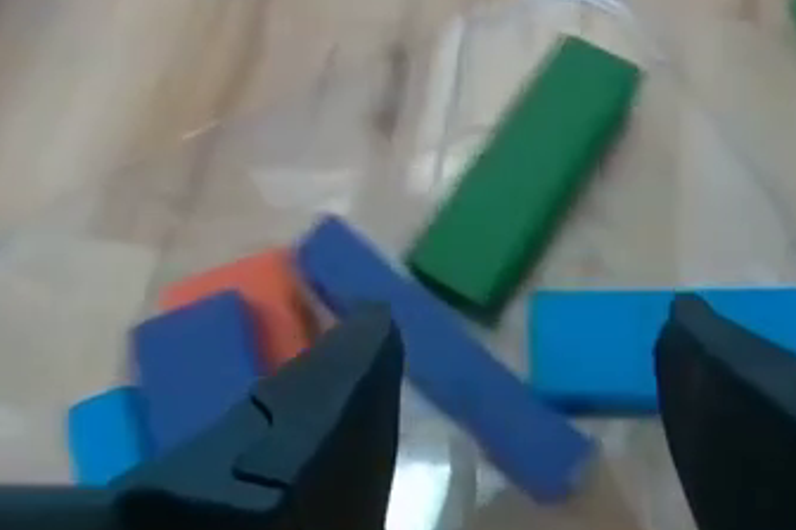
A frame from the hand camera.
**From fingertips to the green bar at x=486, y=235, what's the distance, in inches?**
2.8

